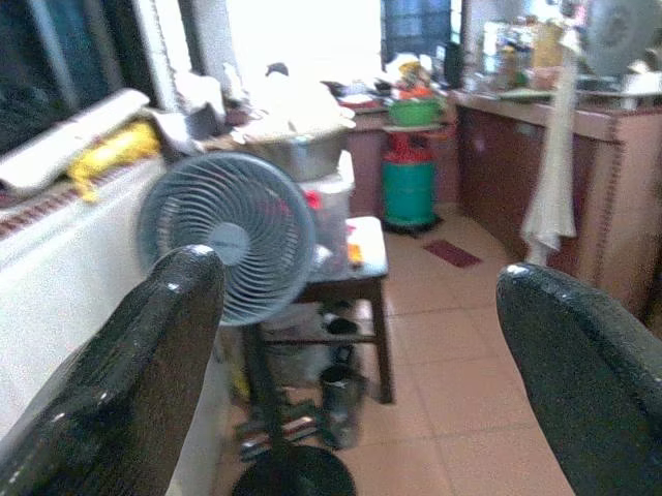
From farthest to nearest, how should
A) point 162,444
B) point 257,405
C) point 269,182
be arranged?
1. point 257,405
2. point 269,182
3. point 162,444

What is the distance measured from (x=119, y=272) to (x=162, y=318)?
677 mm

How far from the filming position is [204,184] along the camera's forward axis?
0.572m

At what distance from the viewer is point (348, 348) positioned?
1.122 metres

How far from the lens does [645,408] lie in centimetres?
5.8

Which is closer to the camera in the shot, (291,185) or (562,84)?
(291,185)

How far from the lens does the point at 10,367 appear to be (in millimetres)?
426

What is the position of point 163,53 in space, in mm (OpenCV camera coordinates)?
(-409, -464, 1000)

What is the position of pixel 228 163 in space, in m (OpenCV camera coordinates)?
(-0.145, -0.113, 0.569)

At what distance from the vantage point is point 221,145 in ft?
3.194

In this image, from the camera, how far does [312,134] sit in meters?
0.872

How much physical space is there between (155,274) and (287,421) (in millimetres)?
1070

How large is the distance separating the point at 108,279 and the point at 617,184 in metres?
1.299

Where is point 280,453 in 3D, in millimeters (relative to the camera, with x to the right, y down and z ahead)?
(-111, 423, 861)

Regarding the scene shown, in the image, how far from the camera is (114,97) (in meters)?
0.804

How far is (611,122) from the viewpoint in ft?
3.761

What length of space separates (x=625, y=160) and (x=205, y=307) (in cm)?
139.2

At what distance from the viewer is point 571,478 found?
76mm

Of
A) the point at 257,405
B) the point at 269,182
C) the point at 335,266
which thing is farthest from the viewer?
the point at 257,405

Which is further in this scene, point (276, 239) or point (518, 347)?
point (276, 239)

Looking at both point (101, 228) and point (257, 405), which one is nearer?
point (101, 228)

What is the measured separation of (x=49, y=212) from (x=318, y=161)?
522 mm

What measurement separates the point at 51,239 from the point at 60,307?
84 millimetres
